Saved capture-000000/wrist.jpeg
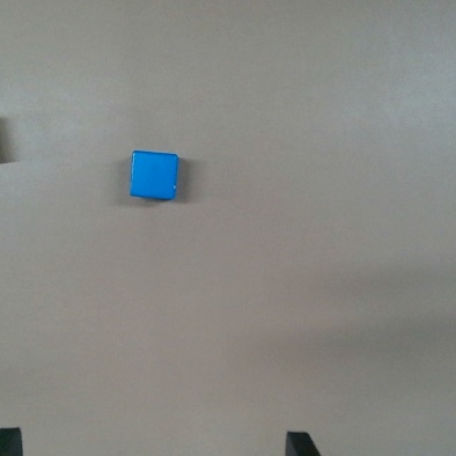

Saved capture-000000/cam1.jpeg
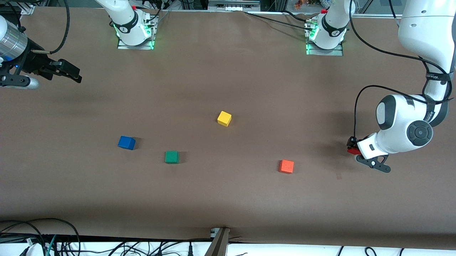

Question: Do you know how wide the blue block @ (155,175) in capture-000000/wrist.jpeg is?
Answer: approximately 2.0 in

